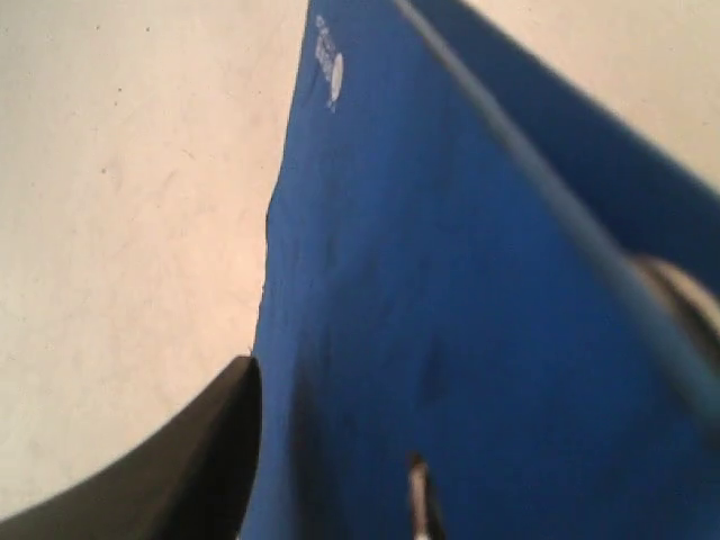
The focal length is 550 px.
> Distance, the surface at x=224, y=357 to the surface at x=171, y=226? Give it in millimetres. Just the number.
93
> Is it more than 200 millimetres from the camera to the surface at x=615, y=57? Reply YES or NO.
YES.
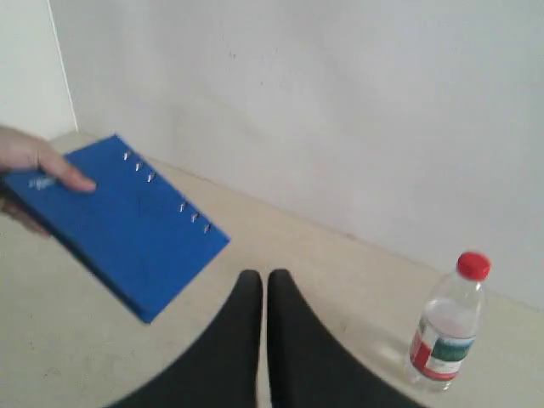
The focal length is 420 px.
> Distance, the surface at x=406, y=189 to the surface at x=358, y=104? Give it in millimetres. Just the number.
167
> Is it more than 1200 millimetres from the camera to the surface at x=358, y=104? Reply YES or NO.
NO.
